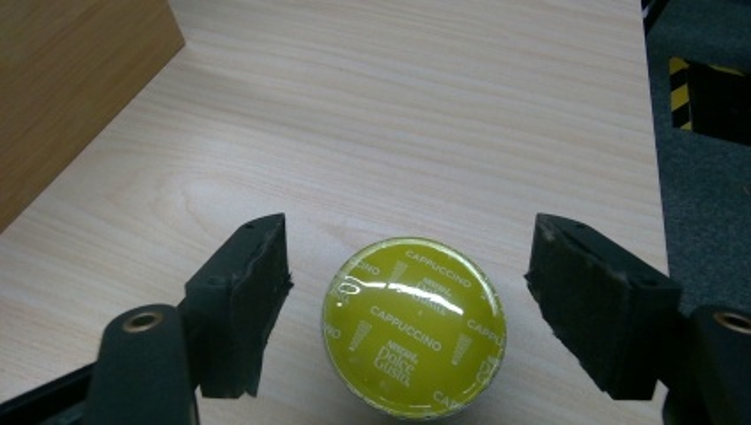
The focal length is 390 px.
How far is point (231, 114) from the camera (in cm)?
20.4
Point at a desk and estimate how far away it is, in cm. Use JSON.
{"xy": [425, 115], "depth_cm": 20.7}
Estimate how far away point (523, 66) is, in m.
0.23
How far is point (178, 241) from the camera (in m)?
0.16
